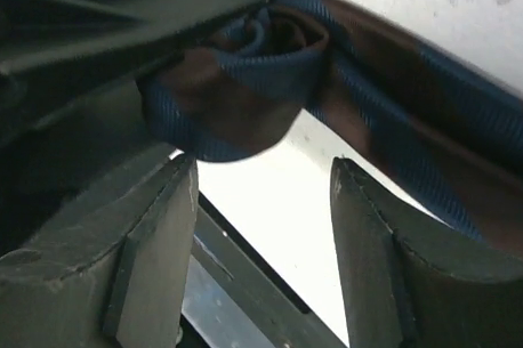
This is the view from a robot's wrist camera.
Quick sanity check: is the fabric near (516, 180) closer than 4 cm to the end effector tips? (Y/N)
N
